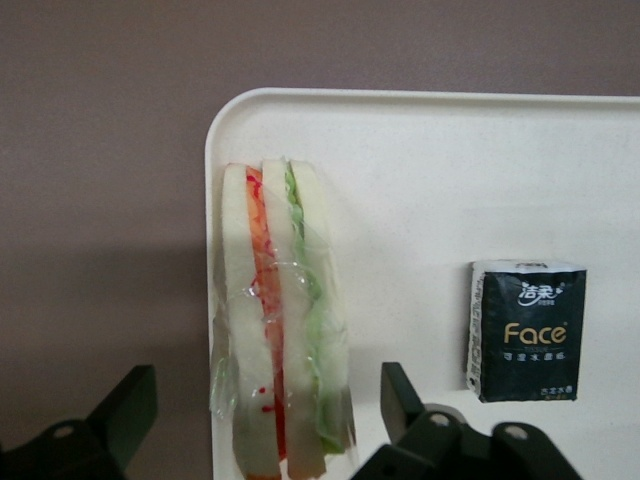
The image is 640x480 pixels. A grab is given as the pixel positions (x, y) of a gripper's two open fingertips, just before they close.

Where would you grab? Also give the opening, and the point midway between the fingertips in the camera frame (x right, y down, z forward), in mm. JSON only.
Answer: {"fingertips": [[438, 330], [588, 339]], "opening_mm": 87, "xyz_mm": [109, 52, 221]}

